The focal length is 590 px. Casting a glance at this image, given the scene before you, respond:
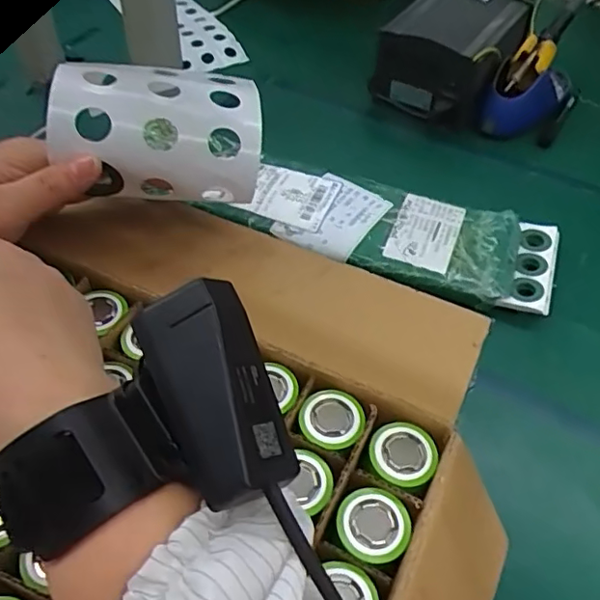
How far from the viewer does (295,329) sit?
32.1cm

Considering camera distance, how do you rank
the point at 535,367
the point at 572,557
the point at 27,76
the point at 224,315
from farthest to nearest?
the point at 27,76, the point at 535,367, the point at 572,557, the point at 224,315

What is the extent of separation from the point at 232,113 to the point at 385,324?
147 mm

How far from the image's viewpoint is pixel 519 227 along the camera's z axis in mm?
577

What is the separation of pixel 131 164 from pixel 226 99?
0.227 ft

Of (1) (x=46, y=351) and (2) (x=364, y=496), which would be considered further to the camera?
(2) (x=364, y=496)

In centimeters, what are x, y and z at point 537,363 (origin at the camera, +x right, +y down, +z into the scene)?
(20.7, 5.5, 51.1)

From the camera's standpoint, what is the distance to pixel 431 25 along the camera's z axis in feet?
2.33

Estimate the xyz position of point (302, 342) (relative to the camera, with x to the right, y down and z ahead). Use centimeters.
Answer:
(0.1, 2.3, 31.5)

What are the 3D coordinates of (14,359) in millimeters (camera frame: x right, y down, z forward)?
(-95, 20, 196)

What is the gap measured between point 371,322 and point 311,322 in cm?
3.5

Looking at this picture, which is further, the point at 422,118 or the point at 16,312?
the point at 422,118

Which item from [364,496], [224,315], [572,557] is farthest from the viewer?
[572,557]

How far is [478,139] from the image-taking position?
0.70m

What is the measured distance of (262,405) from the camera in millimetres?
188

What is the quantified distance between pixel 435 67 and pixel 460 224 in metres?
0.22

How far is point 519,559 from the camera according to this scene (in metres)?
0.42

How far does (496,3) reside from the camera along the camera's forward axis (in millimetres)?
739

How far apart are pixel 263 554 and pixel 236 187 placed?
215 millimetres

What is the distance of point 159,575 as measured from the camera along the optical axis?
166 mm

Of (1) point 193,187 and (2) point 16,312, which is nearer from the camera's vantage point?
(2) point 16,312

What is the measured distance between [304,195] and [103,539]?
0.45 metres

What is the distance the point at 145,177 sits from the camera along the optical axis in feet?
1.04
